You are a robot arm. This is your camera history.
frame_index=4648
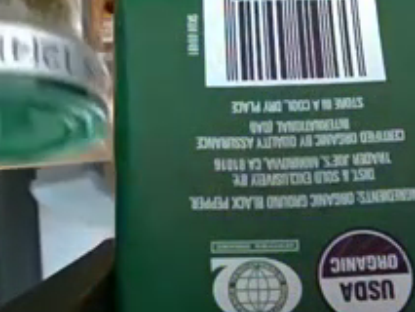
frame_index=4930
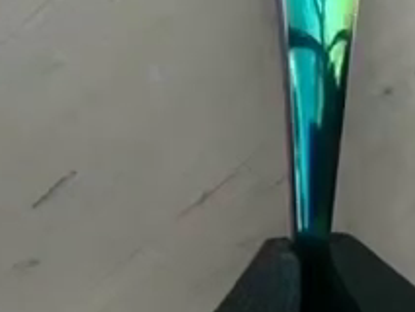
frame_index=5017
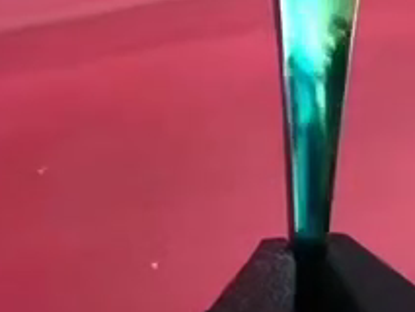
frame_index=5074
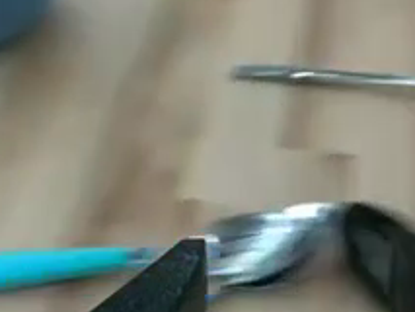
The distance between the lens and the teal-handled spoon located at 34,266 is 30.9 centimetres.
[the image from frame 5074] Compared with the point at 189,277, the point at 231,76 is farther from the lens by 31.0 centimetres.
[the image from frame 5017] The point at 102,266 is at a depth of 16.2 centimetres.
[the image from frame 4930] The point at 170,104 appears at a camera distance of 10.4 centimetres.
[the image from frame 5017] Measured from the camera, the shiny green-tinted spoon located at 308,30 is 10.2 centimetres away.
